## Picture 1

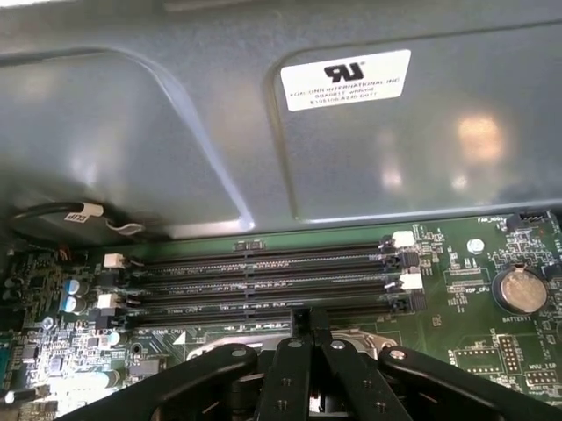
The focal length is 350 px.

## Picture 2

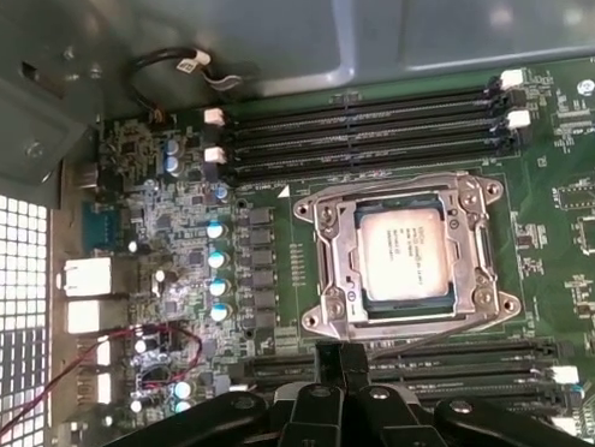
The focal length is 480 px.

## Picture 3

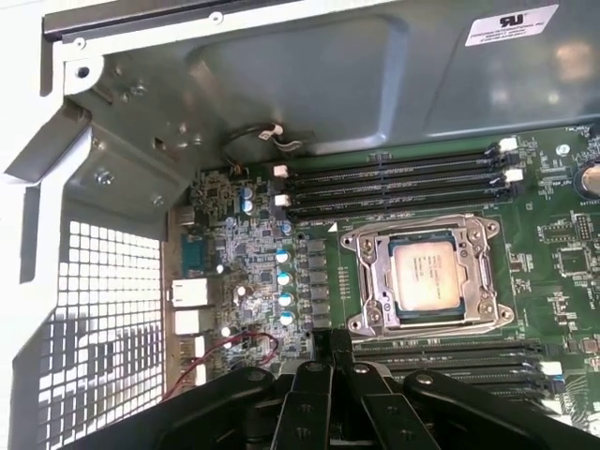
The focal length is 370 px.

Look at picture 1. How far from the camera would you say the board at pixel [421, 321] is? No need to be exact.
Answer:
17 cm
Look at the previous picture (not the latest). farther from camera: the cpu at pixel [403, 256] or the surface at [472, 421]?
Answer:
The cpu at pixel [403, 256]
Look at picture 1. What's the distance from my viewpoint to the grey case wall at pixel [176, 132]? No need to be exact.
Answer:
11 cm
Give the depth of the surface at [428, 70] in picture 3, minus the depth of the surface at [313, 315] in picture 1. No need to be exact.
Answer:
2 cm
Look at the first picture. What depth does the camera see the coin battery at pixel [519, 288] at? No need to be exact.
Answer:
16 cm
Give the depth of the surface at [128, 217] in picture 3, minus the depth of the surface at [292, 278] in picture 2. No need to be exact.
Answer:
-4 cm
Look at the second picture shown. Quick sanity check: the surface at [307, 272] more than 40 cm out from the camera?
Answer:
Nope
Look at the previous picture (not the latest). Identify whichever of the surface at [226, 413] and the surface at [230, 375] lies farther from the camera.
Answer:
The surface at [230, 375]
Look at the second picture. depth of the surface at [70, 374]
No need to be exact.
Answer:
23 cm
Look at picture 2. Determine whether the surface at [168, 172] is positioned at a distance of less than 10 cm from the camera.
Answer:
Nope
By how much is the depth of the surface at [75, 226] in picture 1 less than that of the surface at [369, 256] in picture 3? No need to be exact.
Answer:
8 cm
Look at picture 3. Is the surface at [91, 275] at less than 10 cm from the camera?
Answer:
Nope
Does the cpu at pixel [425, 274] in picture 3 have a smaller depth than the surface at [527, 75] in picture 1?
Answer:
Nope
